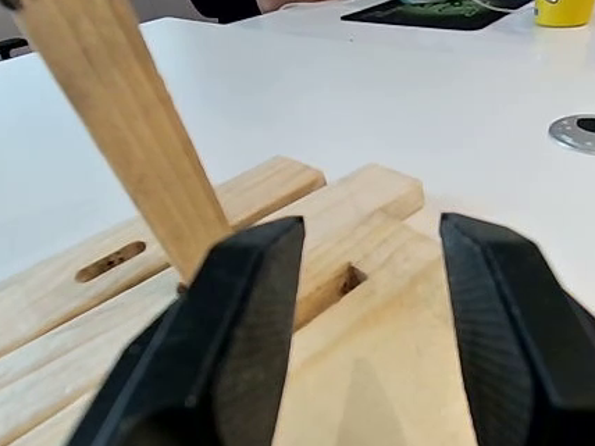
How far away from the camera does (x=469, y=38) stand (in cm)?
49.1

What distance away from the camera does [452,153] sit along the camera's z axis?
0.876 ft

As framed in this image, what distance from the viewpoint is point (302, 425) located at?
0.116 m

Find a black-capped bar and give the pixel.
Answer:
(116,95)

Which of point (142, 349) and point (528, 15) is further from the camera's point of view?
point (528, 15)

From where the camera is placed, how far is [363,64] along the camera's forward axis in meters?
0.453

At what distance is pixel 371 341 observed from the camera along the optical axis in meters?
0.133

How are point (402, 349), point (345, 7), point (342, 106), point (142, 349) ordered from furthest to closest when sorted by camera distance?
point (345, 7)
point (342, 106)
point (402, 349)
point (142, 349)

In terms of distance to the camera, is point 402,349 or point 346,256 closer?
point 402,349

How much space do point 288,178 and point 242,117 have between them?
6.02 inches

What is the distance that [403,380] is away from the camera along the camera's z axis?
0.394 ft

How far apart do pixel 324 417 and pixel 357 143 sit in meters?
0.217

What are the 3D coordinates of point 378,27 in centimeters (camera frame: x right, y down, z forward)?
(11.7, -28.4, 59.5)

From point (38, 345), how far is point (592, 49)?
1.673 ft

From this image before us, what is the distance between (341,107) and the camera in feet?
1.177

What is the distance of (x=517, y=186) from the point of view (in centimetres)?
22.4

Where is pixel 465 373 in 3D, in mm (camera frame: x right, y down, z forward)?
(33, 30, 82)
